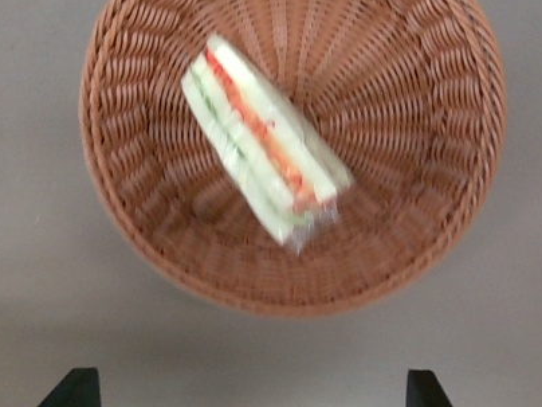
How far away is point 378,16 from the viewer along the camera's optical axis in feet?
1.208

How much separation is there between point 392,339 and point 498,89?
252mm

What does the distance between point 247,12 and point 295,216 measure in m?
0.161

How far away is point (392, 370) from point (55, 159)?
35.8cm

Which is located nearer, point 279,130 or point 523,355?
point 279,130

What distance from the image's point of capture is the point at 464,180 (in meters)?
0.375

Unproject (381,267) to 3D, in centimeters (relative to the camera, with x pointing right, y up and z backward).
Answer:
(8.8, -5.1, -41.1)

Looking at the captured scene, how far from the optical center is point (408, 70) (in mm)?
382

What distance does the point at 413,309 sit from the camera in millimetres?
472

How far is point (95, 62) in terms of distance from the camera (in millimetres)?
346

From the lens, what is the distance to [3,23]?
0.391m

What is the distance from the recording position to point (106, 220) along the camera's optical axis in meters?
0.447

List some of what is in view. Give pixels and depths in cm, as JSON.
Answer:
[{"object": "sandwich", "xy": [263, 144], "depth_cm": 32.0}, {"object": "basket", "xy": [427, 43], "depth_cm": 37.0}]

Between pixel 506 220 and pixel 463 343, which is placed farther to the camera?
pixel 463 343

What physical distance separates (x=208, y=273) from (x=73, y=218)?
0.424 feet

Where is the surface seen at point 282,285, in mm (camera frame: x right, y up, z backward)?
(10, -67, -425)

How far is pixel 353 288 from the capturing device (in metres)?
0.413

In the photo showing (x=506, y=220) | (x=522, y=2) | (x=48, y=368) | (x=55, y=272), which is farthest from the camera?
(x=48, y=368)
